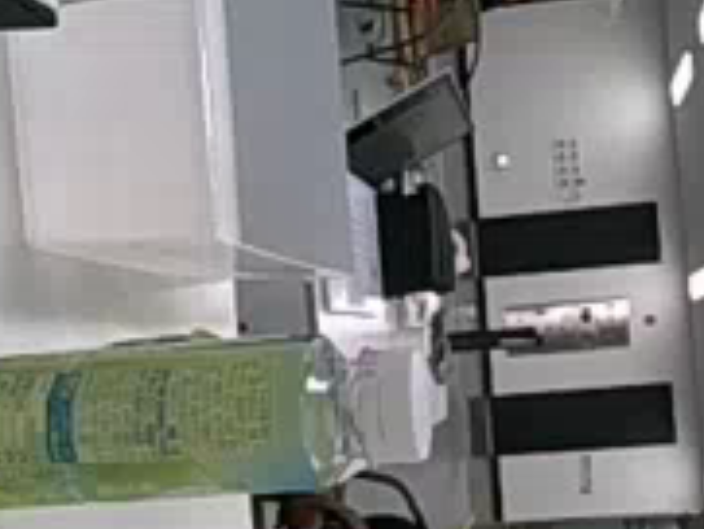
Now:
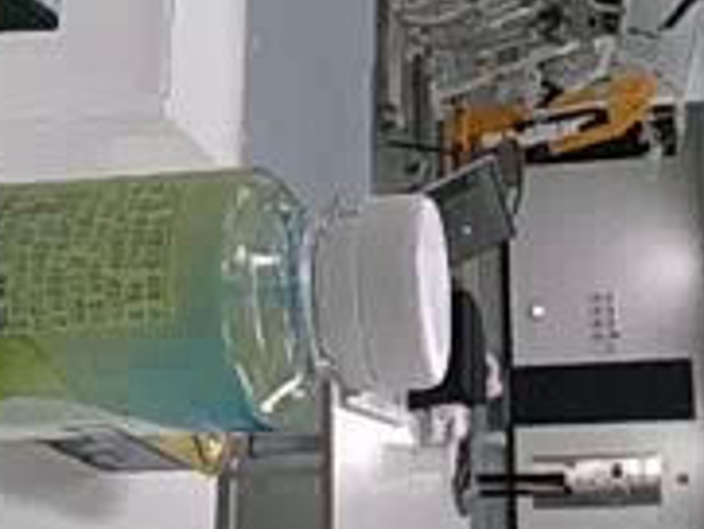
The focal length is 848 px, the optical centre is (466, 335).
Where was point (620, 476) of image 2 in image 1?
[589, 320]
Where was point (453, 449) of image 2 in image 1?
[427, 328]
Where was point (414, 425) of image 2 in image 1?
[389, 313]
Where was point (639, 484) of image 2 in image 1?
[608, 327]
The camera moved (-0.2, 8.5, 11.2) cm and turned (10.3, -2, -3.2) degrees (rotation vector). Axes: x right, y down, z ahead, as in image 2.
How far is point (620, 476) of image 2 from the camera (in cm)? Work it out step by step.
Same point in image 1: (589, 320)
Lens distortion: small
Corrected for the turn = (589, 320) rotated by (-10.3, 2, 3.2) degrees = (618, 482)
Shift in y = 482 - 476 = 6 px, too small to triangulate
Depth by eye: about 655.1 cm
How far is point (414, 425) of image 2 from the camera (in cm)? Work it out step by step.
Same point in image 1: (389, 313)
Lens distortion: small
Corrected for the turn = (389, 313) rotated by (-10.3, 2, 3.2) degrees = (415, 463)
Shift in y = 463 - 425 = 38 px
Pixels from centre = 463 - 335 = 128 px
Depth = (focal length * move down - pixels from centre * move ahead) / shift = (848 * 8.5 - 128 * 11.2) / 38 = (7208 - 1433.6) / 38 = 5774.4 / 38 = 152.0 cm
